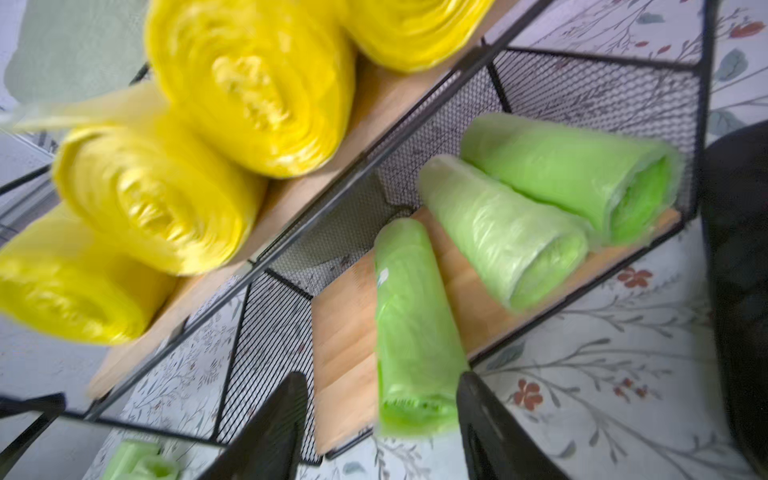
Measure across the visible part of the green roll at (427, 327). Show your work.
Actual span ≈ 4.9 cm
Opposite edges: (376, 328), (456, 327)
Span in pixels = √((456 - 376)² + (328 - 327)²) = 80 px
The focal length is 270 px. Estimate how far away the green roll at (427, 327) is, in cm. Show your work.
Distance from the camera = focal length · actual span / span in pixels = 270 · 4.9 / 80 = 16.5 cm
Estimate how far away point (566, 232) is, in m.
0.141
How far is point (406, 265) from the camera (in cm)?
19.7
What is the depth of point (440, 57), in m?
0.073
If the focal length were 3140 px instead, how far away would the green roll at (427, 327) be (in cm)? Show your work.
Distance from the camera = focal length · actual span / span in pixels = 3140 · 4.9 / 80 = 192.3 cm
